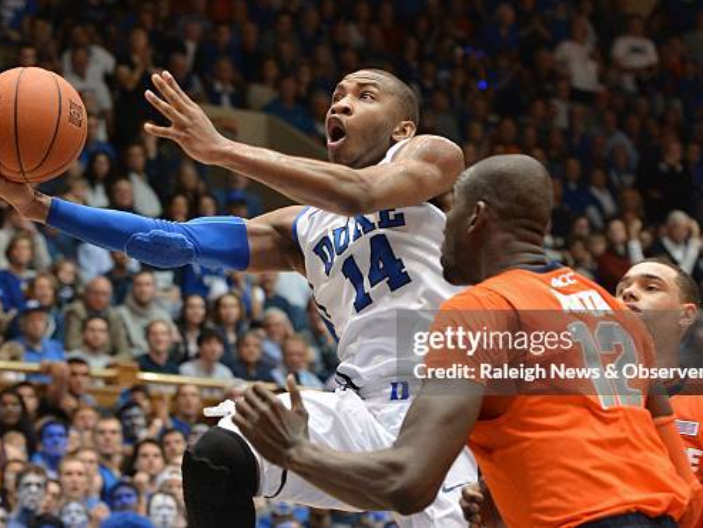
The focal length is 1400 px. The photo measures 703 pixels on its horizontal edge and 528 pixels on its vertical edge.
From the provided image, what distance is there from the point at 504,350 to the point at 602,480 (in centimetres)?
34

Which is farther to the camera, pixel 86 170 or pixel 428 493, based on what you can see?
pixel 86 170

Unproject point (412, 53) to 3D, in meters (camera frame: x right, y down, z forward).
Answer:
(0.58, -2.01, 13.39)

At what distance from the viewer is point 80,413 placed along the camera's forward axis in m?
7.81

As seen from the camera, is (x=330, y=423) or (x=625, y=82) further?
(x=625, y=82)

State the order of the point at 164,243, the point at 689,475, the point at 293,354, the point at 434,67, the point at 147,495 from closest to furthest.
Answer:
the point at 689,475 < the point at 164,243 < the point at 147,495 < the point at 293,354 < the point at 434,67

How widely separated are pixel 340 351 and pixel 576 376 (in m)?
1.47

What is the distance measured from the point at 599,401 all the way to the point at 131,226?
79.2 inches

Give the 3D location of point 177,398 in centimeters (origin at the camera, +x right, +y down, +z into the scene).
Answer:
(-105, 82, 848)

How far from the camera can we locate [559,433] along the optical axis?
9.88 ft

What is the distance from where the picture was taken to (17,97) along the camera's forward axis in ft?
14.6

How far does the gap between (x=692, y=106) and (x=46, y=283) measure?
8.38 metres

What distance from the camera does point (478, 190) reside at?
3.23 metres

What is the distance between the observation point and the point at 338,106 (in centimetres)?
471

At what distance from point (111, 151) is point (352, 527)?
10.8ft

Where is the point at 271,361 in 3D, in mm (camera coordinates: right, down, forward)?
(-529, 647, 9279)

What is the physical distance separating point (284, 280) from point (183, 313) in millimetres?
1108

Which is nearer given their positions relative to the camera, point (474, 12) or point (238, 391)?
point (238, 391)

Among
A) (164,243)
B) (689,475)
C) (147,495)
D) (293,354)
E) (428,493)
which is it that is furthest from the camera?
(293,354)

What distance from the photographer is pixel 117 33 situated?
11.4 metres

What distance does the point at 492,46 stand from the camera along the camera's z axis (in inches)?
561

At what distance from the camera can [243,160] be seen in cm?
398

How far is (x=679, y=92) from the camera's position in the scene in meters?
14.7
